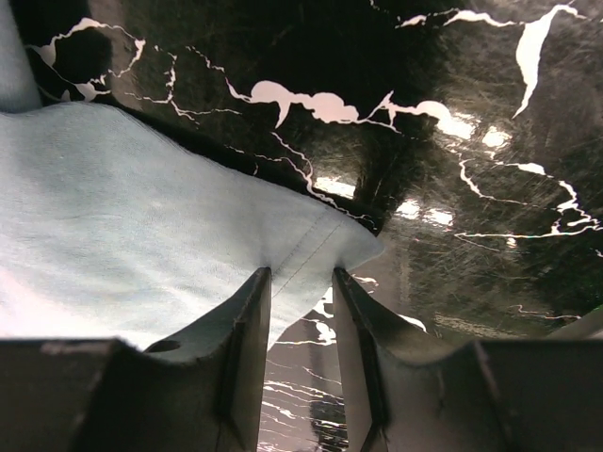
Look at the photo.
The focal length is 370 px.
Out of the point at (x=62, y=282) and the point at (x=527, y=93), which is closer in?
point at (x=527, y=93)

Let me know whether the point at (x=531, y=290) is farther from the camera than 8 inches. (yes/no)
no

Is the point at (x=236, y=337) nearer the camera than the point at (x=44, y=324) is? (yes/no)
yes

